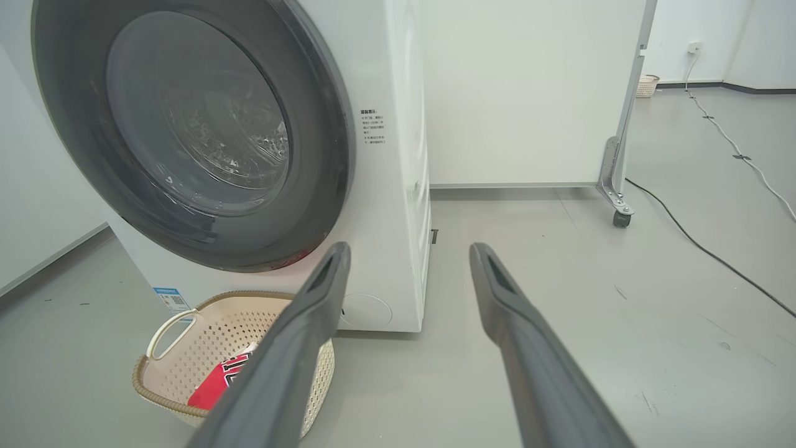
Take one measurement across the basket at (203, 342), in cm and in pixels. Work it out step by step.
True size ≈ 22.9 cm
Endpoints: (158, 405), (242, 291)
Apparent size = √((242 - 158)² + (405 - 291)²) = 142 px
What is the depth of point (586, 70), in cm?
86.6
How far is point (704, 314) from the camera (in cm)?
61.8
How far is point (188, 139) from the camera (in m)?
0.50
